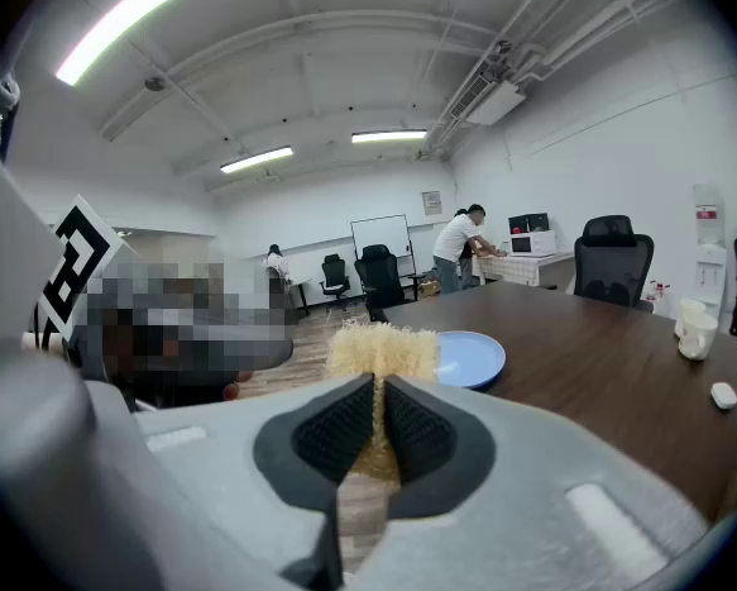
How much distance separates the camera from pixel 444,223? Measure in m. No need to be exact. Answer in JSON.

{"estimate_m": 4.5}

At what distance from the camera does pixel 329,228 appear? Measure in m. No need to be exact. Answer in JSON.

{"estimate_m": 4.2}

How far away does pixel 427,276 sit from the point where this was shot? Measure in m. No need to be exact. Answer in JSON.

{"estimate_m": 4.4}

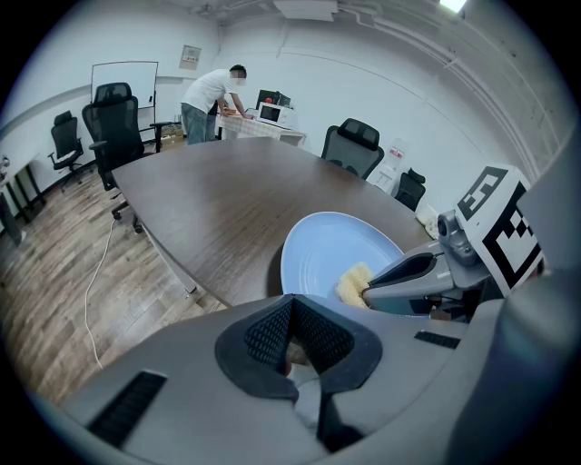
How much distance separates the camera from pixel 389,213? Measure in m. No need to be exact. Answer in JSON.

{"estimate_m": 0.5}

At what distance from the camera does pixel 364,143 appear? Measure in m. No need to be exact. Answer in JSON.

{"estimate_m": 1.0}

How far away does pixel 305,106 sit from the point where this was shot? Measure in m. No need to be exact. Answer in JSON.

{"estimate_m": 2.0}

